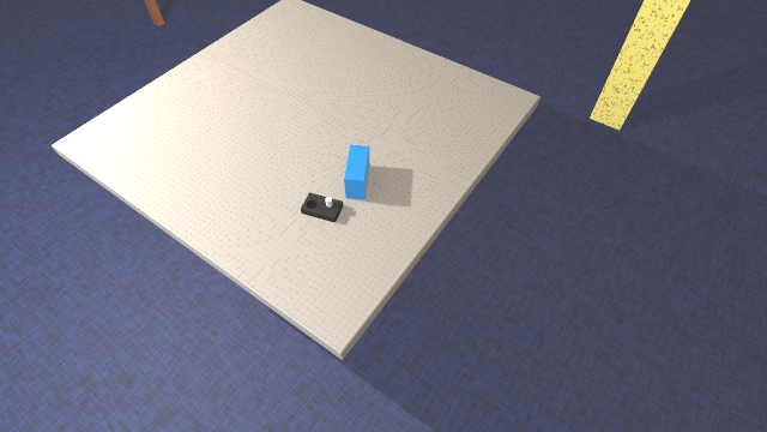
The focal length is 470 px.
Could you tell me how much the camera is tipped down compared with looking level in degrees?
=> 53 deg.
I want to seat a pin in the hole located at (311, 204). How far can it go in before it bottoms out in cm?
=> 1.1 centimetres.
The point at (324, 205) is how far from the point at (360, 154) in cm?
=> 11.9 centimetres.
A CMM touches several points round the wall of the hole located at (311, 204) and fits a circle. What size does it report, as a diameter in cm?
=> 2.0 centimetres.
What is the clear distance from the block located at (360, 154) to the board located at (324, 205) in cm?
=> 1.9 centimetres.
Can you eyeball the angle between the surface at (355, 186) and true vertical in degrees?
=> 1 deg.
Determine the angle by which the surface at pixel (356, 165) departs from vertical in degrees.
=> 90 deg.
